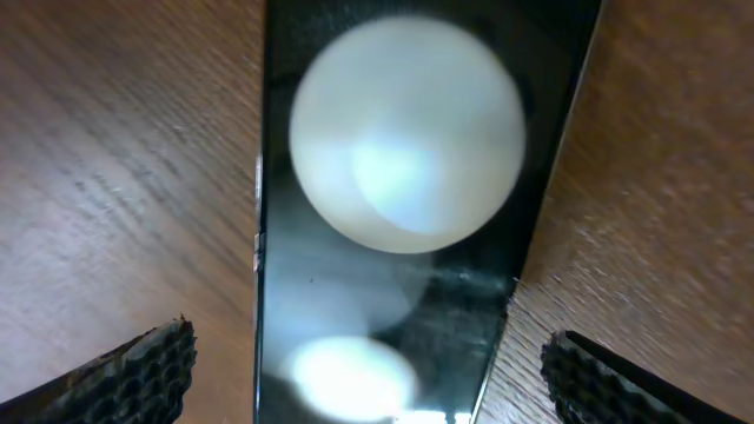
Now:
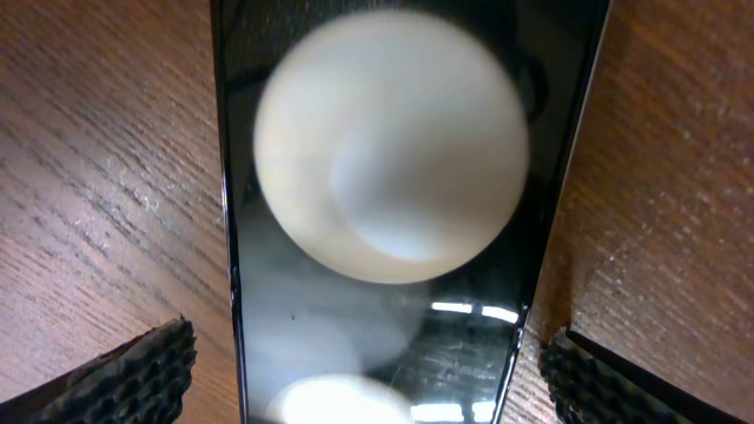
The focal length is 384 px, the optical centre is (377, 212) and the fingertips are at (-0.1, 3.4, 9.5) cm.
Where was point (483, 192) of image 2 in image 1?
[485, 175]
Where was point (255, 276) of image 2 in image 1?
[279, 242]
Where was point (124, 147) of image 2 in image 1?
[168, 123]
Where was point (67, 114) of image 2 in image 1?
[121, 91]
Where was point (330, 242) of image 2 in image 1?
[350, 213]
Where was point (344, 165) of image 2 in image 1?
[368, 150]
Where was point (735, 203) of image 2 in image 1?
[693, 197]
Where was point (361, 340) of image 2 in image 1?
[369, 306]
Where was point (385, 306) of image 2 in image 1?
[393, 274]
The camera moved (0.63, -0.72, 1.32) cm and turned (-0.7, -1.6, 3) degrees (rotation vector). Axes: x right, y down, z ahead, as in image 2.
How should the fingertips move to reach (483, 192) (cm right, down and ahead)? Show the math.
In image 1: (485, 175)
Lens distortion: small
With the camera's turn undone = (485, 175) rotated by (0.7, 1.6, -3) degrees = (495, 164)
Disparity in y = 164 - 192 = -28 px
Pixels from centre = 164 - 212 = -48 px
Depth = (focal length × move down - pixels from centre × move ahead) / disparity = (384 × (-0.72) - (-48) × 1.32) / (-28) = (-276.48 - (-63.36)) / (-28) = -213.12 / (-28) = 7.6 cm
Right of the camera = (x - centre x) × depth / focal length = (483 - 377) × 7.6 / 384 = 2.1 cm
Down from the camera = (y - centre y) × depth / focal length = (192 - 212) × 7.6 / 384 = -0.4 cm
Offset = (right, down, depth) - fingertips = (2.1, -0.4, 7.6) - (-0.1, 3.4, 9.5) = (2.2, -3.8, -1.9) cm
Between the fingers? no
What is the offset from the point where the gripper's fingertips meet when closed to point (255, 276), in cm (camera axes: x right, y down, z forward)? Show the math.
In image 1: (279, 242)
Lens distortion: small
With the camera's turn undone = (279, 242) rotated by (0.7, 1.6, -3) degrees = (292, 242)
Disparity in x = 292 - 255 = 37 px
Pixels from centre = 292 - 377 = -85 px
Depth = (focal length × move right - pixels from centre × move ahead) / disparity = (384 × 0.63 - (-85) × 1.32) / 37 = (241.92 - (-112.2)) / 37 = 354.12 / 37 = 9.6 cm
Right of the camera = (x - centre x) × depth / focal length = (255 - 377) × 9.6 / 384 = -3.1 cm
Down from the camera = (y - centre y) × depth / focal length = (276 - 212) × 9.6 / 384 = 1.6 cm
Offset = (right, down, depth) - fingertips = (-3.1, 1.6, 9.6) - (-0.1, 3.4, 9.5) = (-3.0, -1.8, 0.1) cm
Between the fingers? maybe
